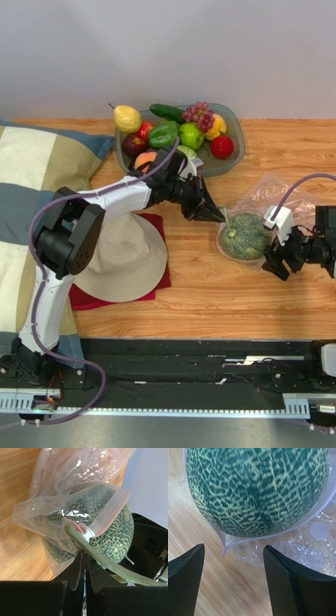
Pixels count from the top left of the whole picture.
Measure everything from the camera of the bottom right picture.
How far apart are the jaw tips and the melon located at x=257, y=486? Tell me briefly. 7.8 cm from the fingertips.
